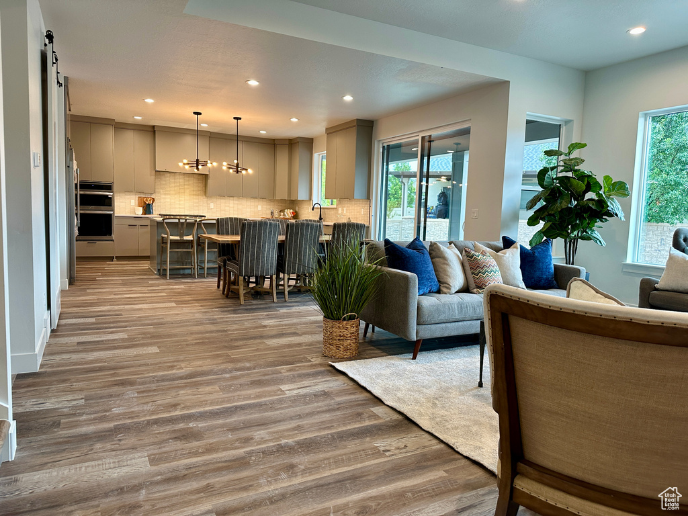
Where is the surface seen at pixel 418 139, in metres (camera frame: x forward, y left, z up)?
(7.12, -1.13, 1.81)

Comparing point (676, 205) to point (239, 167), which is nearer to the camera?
point (676, 205)

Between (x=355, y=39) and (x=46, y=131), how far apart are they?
2.87 meters

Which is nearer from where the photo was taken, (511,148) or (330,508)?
(330,508)

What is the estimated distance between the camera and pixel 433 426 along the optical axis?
7.90ft

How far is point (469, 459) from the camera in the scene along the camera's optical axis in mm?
2123

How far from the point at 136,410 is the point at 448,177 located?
5.23m

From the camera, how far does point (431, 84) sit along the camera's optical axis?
5.70m

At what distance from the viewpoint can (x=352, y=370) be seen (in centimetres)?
321

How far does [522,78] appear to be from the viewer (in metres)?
5.48

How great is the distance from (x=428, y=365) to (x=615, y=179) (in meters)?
3.74

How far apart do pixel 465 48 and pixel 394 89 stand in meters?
1.13

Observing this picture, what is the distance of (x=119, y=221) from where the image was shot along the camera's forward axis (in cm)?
916

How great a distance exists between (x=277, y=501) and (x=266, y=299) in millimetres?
4213

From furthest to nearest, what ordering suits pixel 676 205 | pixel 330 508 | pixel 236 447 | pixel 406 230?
1. pixel 406 230
2. pixel 676 205
3. pixel 236 447
4. pixel 330 508

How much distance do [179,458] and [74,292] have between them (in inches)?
179

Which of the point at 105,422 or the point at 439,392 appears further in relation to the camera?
the point at 439,392

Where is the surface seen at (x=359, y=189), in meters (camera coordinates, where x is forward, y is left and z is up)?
(8.15, -0.28, 1.20)

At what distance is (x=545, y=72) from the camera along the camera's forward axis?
5.64 metres

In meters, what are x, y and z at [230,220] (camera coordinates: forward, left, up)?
(6.90, 1.68, 0.55)

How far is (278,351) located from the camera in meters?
3.68

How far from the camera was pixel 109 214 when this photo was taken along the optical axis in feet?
29.5

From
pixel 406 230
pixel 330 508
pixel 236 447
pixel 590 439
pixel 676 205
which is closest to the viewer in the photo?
pixel 590 439
